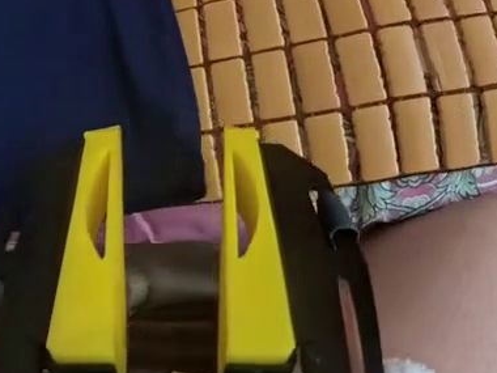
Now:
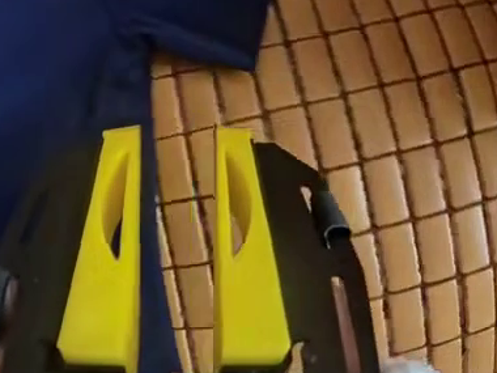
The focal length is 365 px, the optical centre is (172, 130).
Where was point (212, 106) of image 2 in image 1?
out of view
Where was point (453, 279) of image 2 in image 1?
out of view
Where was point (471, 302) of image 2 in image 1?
out of view
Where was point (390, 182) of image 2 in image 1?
out of view
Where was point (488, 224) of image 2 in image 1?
out of view
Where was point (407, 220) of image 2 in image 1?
out of view
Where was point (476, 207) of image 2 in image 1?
out of view
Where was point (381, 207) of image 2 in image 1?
out of view
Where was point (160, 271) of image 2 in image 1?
out of view
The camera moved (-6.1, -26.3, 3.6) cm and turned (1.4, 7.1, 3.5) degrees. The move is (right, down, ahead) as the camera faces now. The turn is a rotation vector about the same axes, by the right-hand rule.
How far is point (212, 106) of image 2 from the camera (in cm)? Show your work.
Same point in image 1: out of view, so can't triangulate
Depth by eye ~ 21.7 cm
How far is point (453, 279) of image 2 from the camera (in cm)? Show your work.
Same point in image 1: out of view, so can't triangulate
Depth by eye ~ 16.4 cm
